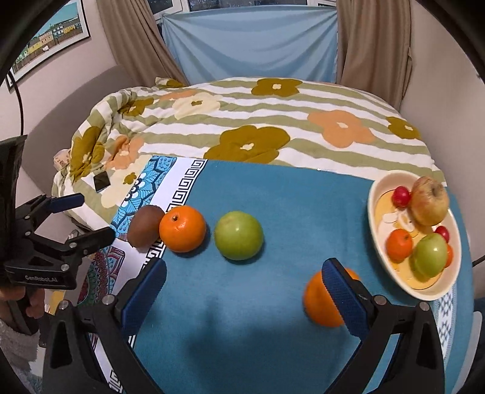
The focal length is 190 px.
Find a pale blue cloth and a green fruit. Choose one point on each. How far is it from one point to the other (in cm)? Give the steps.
Pale blue cloth: pixel (241, 54), depth ≈ 104.1 cm
Green fruit: pixel (238, 233), depth ≈ 18.0 cm
Difference in the image plane ≈ 116.3 cm
Depth difference = 104.1 − 18.0 = 86.1 cm
Straight-line distance = √(difference in the image plane² + depth difference²) = √(116.3² + 86.1²) = 144.7 cm
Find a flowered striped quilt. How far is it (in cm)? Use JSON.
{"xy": [332, 128], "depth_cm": 62.4}
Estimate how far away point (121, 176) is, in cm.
62.3
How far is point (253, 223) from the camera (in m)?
0.186
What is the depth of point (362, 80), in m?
0.871
